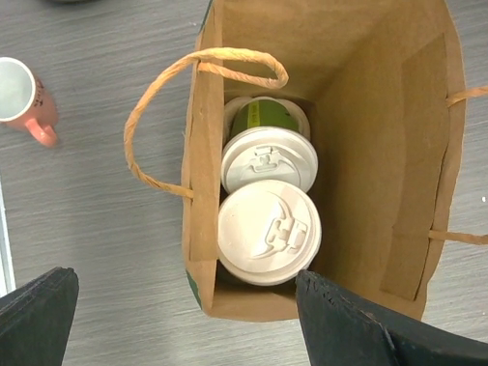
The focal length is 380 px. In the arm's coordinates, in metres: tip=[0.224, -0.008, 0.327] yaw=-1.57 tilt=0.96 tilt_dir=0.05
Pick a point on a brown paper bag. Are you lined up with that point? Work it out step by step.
Brown paper bag: pixel (372, 61)
Going straight down, the gripper lands at: (194, 269)
Gap right in the image ≈ 0.128 m
Gap up in the image ≈ 0.151 m
Image right, in the arm's axes = (cos(yaw), sin(yaw)) = (cos(-1.57), sin(-1.57)) = (0.001, -1.000)
Image up, in the arm's axes = (-sin(yaw), cos(yaw)) = (1.000, 0.001)
Move = gap right · image right + gap up · image up = 0.128 · (0.001, -1.000) + 0.151 · (1.000, 0.001) = (0.151, -0.128) m
Target = tip + move = (0.224, -0.008) + (0.151, -0.128) = (0.375, -0.136) m
Distance to move = √(0.151² + (-0.128)²) = 0.198 m
Lined up (within 0.02 m)? 0.198 ≥ 0.02, so no
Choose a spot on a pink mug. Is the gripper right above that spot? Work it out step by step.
Pink mug: pixel (10, 95)
Going straight down, the gripper lands at: (194, 269)
Gap right in the image ≈ -0.219 m
Gap up in the image ≈ 0.188 m
Image right, in the arm's axes = (cos(yaw), sin(yaw)) = (cos(-1.57), sin(-1.57)) = (0.001, -1.000)
Image up, in the arm's axes = (-sin(yaw), cos(yaw)) = (1.000, 0.001)
Move = gap right · image right + gap up · image up = -0.219 · (0.001, -1.000) + 0.188 · (1.000, 0.001) = (0.188, 0.219) m
Target = tip + move = (0.224, -0.008) + (0.188, 0.219) = (0.412, 0.211) m
Distance to move = √(0.188² + 0.219²) = 0.289 m
Lined up (within 0.02 m)? 0.289 ≥ 0.02, so no
